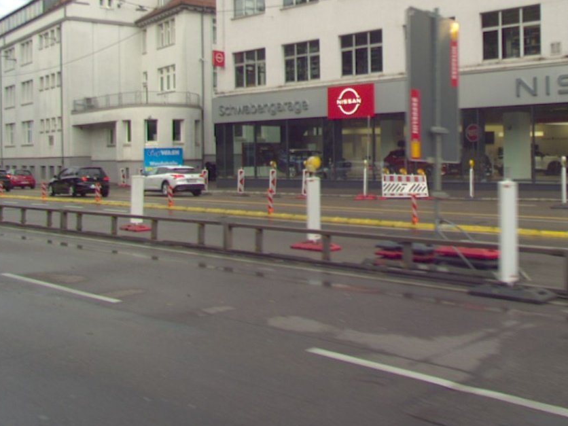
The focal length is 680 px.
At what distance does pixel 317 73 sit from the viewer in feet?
123

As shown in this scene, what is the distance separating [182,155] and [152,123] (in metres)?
3.12

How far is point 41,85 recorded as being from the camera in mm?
63073

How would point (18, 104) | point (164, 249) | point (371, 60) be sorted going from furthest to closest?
point (18, 104) > point (371, 60) > point (164, 249)

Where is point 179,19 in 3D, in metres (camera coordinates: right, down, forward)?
(-8.30, -14.87, 53.39)

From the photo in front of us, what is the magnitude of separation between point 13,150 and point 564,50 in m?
57.5

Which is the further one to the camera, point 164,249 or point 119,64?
point 119,64

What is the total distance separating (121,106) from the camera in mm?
50949

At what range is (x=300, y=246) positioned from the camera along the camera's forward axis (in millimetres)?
12162

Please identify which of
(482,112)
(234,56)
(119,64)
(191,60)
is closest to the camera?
(482,112)

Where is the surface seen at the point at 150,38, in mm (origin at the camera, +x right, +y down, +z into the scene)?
(-11470, -14615, 58301)

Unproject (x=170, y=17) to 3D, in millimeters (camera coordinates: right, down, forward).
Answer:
(-9123, -15272, 54207)

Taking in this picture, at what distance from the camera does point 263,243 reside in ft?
43.2

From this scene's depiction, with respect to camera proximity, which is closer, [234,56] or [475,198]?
[475,198]

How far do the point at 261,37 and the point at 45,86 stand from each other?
98.3 ft

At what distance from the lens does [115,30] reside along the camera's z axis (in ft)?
192

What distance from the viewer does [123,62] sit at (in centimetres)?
5933

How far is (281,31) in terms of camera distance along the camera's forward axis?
3835cm

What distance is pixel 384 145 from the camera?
3935 cm

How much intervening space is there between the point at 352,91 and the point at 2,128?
50.5 metres

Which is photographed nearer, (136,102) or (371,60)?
(371,60)

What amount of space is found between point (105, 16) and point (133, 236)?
4738cm

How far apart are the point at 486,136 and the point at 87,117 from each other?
33.3 m
